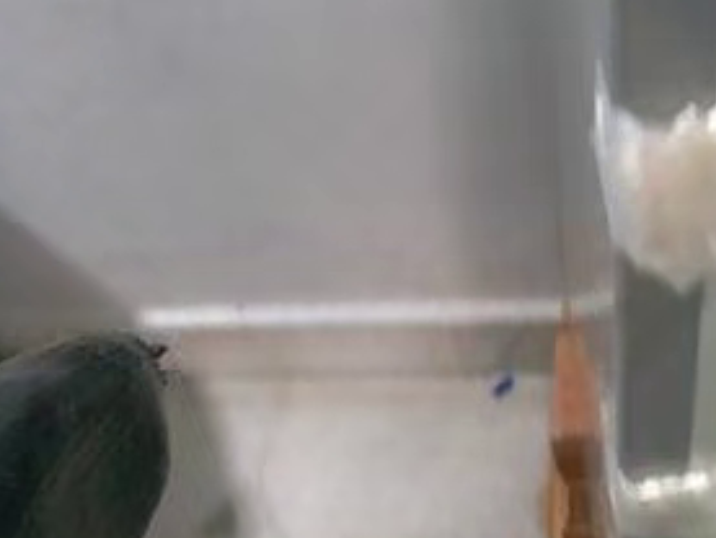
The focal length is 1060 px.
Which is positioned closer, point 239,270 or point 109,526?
point 109,526

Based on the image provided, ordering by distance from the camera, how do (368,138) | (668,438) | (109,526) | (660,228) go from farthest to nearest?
(368,138) → (668,438) → (660,228) → (109,526)

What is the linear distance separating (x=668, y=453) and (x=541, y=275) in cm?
60.7

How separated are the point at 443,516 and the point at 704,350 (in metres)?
0.665

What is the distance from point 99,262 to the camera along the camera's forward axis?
0.918 meters

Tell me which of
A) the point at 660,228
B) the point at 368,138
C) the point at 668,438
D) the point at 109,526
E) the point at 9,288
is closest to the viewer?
the point at 109,526

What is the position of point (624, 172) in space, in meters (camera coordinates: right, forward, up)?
(0.049, 0.192, 0.018)

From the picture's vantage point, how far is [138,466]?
0.094m

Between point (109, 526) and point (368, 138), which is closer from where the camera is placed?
point (109, 526)

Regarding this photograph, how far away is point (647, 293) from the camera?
21.5 centimetres

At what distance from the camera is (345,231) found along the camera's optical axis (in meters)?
0.854

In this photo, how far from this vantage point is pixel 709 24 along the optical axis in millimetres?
170

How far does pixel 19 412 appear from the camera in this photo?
0.076m

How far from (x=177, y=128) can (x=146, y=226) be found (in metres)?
0.111

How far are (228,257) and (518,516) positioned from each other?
12.67 inches

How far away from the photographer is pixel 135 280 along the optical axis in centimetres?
93.0

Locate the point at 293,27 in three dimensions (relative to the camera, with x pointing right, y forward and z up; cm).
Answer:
(-4.3, 72.4, 16.1)

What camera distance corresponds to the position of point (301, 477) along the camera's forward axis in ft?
3.010

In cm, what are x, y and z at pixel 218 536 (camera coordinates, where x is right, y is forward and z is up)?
(-11.9, 89.9, -22.9)

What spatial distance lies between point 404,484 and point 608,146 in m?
0.731

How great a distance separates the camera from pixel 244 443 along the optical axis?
3.127ft

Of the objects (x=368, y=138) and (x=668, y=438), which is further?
(x=368, y=138)

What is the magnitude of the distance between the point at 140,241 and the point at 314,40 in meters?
0.258
